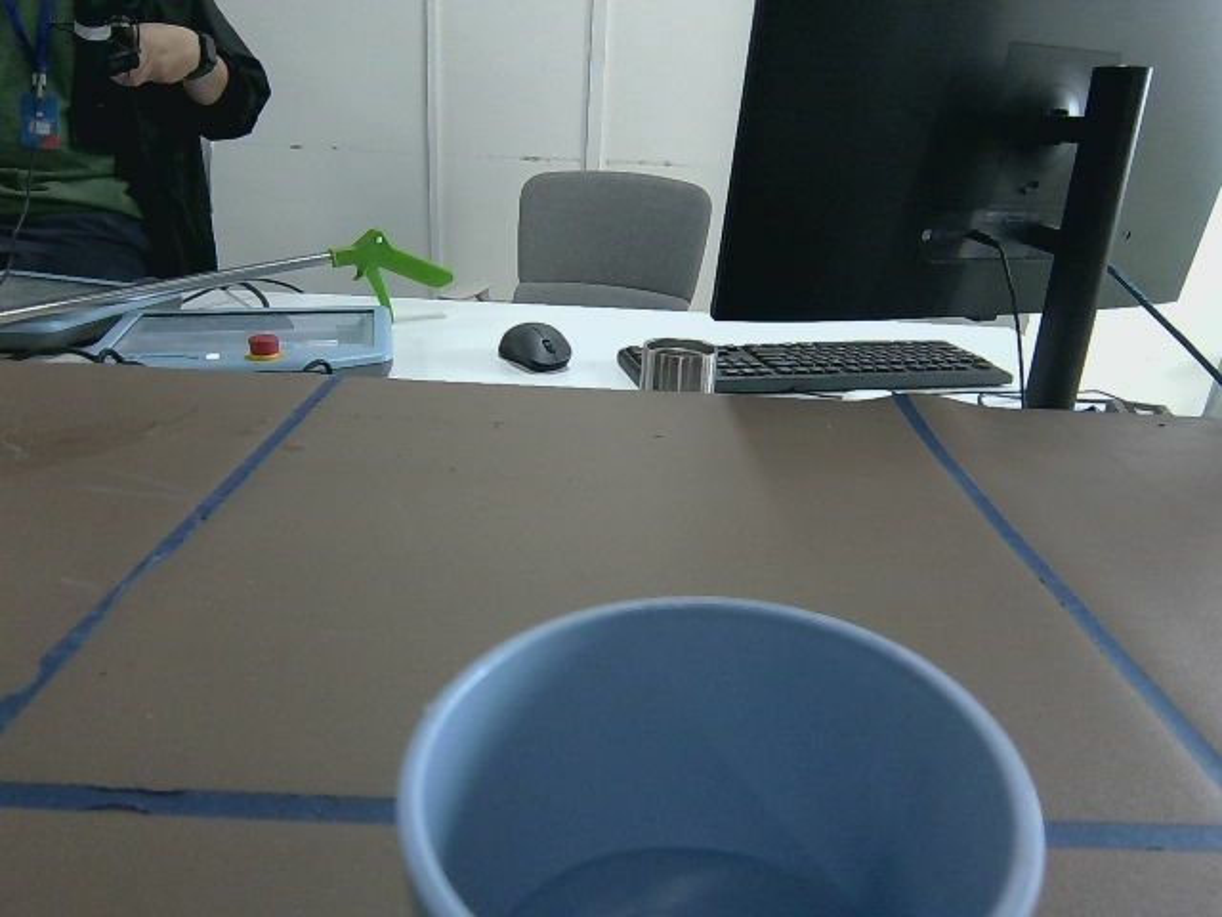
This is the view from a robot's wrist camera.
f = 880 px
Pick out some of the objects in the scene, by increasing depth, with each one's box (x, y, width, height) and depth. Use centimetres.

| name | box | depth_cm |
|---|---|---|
| black computer monitor | [712, 0, 510, 407] | 65.5 |
| red emergency stop button | [246, 332, 37, 29] | 87.5 |
| black keyboard | [619, 340, 393, 54] | 98.6 |
| black computer mouse | [498, 323, 73, 50] | 100.8 |
| green grabber tool | [0, 229, 453, 96] | 112.2 |
| blue ID badge | [21, 92, 40, 57] | 143.6 |
| gray office chair | [514, 170, 196, 141] | 192.1 |

